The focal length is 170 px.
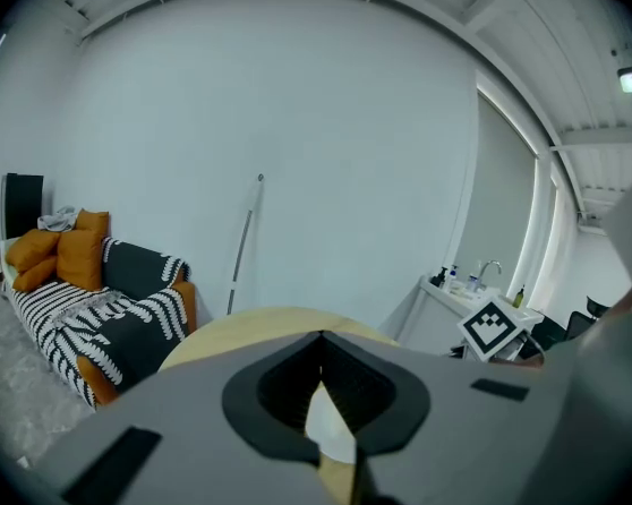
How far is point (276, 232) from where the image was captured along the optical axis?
31.71 inches

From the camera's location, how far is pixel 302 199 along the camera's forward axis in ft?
2.554

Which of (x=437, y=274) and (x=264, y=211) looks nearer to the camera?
(x=264, y=211)

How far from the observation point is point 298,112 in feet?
2.217

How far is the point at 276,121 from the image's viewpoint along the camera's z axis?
680 mm

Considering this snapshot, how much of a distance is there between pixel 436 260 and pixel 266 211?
1004 mm

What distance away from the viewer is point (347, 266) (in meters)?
0.869

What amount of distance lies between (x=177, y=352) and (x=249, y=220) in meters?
0.599

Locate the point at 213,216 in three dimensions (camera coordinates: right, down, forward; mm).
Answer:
(-506, -174, 766)

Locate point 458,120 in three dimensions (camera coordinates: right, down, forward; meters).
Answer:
(0.882, -0.827, 0.704)

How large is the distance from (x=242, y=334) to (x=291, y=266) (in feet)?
1.607

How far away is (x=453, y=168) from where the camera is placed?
778mm

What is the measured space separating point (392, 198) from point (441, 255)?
1.589 feet

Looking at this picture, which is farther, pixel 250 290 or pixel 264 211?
pixel 250 290

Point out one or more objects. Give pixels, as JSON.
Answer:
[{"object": "plate", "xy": [331, 422]}]

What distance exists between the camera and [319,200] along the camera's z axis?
784mm

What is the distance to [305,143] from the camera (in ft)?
2.351

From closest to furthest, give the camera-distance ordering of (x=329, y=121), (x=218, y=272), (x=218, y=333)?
(x=218, y=333) → (x=329, y=121) → (x=218, y=272)
